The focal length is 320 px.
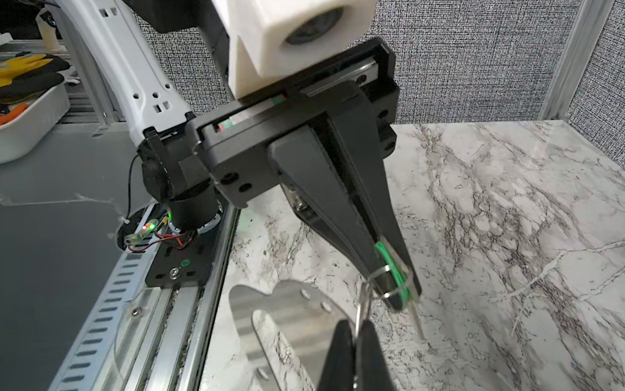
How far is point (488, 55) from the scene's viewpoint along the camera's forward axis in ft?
2.166

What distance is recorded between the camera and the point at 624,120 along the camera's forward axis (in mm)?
557

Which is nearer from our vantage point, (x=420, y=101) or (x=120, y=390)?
(x=120, y=390)

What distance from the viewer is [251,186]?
0.549 feet

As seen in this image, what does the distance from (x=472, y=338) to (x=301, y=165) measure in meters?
0.325

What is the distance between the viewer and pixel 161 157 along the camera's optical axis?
1.281 ft

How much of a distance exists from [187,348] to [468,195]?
0.436m

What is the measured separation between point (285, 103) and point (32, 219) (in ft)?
1.797

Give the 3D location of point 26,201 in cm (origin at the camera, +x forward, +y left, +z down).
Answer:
(55.5, 42.4, 0.2)

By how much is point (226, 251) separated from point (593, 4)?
84.9cm

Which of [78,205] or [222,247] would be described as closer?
[222,247]

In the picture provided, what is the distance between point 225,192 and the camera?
0.159 metres

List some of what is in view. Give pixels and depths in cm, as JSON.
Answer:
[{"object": "green-tagged key", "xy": [394, 264], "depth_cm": 12.4}]

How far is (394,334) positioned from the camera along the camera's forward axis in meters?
0.363

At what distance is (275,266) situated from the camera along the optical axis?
1.446 feet

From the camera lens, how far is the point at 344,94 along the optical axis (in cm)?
13.8

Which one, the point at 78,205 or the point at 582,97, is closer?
the point at 78,205

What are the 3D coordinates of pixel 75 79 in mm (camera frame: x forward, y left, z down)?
(821, 552, -262)
